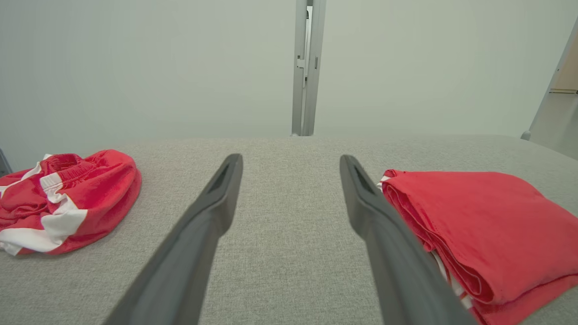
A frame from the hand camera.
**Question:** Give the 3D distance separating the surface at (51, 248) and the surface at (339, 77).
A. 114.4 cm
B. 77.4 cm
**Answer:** B

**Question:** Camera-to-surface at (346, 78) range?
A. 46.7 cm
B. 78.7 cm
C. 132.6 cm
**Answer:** B

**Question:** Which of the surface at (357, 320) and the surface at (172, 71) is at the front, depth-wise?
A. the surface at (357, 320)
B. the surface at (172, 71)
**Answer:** A

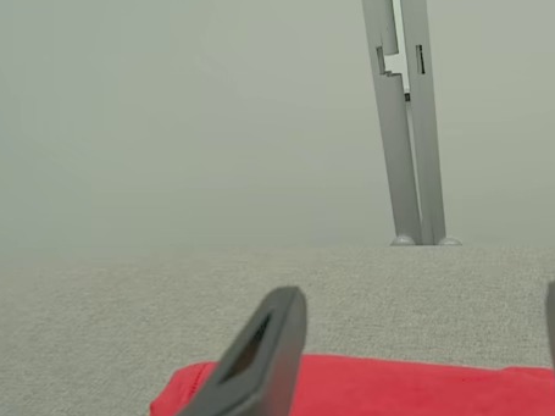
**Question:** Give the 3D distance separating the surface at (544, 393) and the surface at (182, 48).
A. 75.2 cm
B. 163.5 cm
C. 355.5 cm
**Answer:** A

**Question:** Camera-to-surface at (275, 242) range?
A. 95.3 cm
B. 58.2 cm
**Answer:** A

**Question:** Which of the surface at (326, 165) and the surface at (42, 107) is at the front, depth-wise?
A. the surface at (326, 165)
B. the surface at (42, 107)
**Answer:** A

